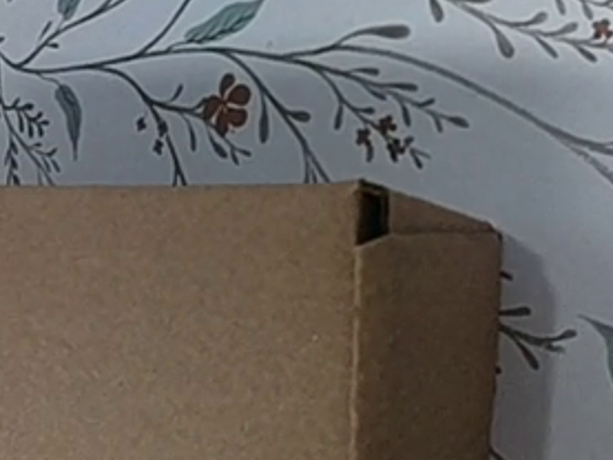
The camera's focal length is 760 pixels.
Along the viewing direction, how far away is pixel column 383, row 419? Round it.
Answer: 4 inches
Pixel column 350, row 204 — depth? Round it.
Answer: 4 inches
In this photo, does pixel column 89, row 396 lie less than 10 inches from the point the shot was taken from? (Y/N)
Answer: Y
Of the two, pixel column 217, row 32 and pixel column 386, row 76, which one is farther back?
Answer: pixel column 217, row 32
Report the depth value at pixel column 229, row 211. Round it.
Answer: 4 inches
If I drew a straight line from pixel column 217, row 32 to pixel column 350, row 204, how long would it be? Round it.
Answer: 4 inches
